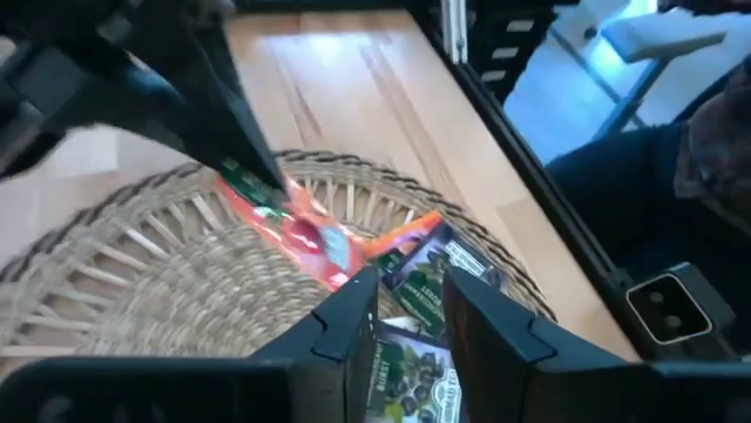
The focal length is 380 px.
Q: Looking down the gripper's axis, how far ahead of the tips is the dark printed sachet located at column 410, row 370? A rough figure will do.
A: About 0.08 meters
Q: Where does the dark printed sachet located at column 410, row 370 lie vertically with respect to the gripper's line of approach, according to the wrist camera? A rough figure will do.
A: 0.11 meters down
